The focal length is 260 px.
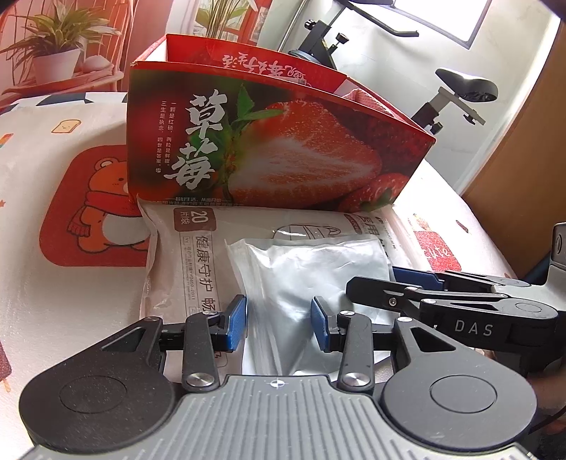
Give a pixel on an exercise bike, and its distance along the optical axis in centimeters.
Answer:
(460, 88), 62.1 centimeters

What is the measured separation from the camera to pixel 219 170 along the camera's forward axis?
0.21 metres

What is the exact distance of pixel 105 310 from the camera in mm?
148

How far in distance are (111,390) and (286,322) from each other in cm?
11.2

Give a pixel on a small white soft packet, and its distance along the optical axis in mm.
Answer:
(307, 272), 169 mm

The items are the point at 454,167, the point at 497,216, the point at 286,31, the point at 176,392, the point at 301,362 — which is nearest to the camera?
the point at 176,392

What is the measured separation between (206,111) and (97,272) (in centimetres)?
14.4

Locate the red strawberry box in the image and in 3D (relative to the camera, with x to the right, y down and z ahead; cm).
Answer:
[276, 142], at (-0.2, -8.0, 20.9)

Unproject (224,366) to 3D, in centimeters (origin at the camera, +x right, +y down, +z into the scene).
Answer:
(-3.1, 7.4, 13.9)

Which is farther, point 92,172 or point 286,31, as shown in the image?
point 286,31

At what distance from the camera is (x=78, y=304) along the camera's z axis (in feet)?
0.47

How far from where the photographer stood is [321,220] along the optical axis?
0.796ft

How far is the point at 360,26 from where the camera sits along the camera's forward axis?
970mm

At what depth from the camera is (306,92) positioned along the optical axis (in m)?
0.18

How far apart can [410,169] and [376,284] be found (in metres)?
0.18

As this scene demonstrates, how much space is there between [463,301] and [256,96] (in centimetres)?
18.9

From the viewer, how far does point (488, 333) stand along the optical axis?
0.09m

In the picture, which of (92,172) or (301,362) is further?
(92,172)

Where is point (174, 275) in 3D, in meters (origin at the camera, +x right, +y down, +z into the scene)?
(-0.065, 0.023, 0.157)

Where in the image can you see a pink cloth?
(368, 103)

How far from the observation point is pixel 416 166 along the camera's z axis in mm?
276

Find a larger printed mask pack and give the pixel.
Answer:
(184,262)
